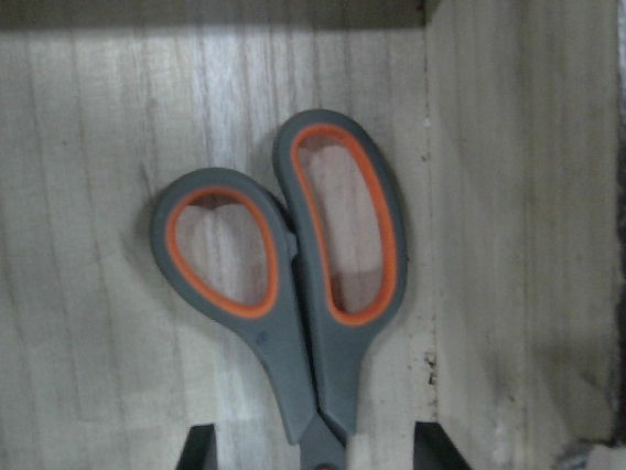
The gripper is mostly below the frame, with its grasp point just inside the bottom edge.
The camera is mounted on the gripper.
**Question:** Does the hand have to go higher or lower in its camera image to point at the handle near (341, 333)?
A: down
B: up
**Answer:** B

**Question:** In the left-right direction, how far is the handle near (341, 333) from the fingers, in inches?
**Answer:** 0.3 inches to the right

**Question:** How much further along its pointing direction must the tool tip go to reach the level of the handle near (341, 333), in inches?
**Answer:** 0.2 inches

